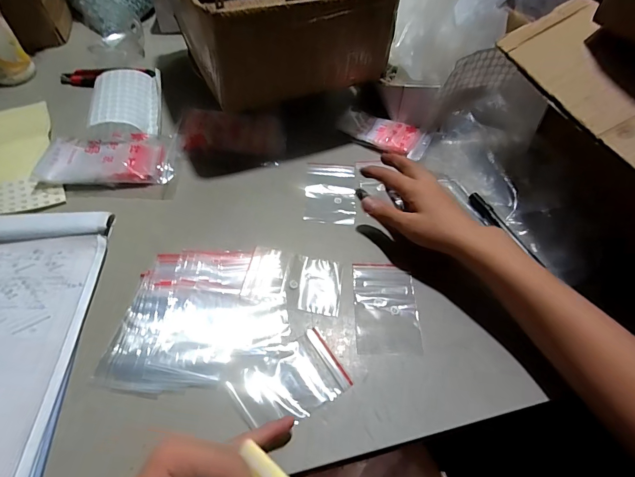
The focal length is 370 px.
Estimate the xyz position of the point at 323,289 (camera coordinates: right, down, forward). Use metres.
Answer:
(0.007, 0.057, 0.413)

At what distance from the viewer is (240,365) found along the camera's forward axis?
0.364 m

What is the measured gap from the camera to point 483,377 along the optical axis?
0.368 meters

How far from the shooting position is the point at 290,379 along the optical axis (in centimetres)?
35.9

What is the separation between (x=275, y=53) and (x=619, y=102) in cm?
36.2

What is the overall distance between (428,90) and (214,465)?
51.8cm

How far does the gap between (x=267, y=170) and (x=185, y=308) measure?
22.7 centimetres

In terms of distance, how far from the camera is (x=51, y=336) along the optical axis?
14.28 inches

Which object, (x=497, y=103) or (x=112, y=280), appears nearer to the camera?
(x=112, y=280)

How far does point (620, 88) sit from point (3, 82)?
84.4 cm

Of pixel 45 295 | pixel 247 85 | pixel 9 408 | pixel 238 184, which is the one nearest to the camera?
pixel 9 408

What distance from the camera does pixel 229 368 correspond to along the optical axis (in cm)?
36.1

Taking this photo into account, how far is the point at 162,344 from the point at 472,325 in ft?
1.057

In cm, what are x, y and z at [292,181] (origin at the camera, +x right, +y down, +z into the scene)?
(-3.5, -7.8, 50.8)

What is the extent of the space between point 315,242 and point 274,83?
0.664ft

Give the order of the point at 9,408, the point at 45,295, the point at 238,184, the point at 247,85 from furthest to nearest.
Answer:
the point at 238,184
the point at 247,85
the point at 45,295
the point at 9,408

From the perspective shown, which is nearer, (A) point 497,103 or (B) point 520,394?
(B) point 520,394

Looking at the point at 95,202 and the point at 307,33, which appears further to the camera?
the point at 95,202

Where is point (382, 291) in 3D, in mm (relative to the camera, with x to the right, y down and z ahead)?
(73, 59, 415)

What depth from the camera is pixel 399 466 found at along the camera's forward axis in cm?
41.0

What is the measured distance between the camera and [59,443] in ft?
1.036

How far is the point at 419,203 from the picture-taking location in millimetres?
406

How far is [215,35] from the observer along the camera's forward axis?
15.48 inches
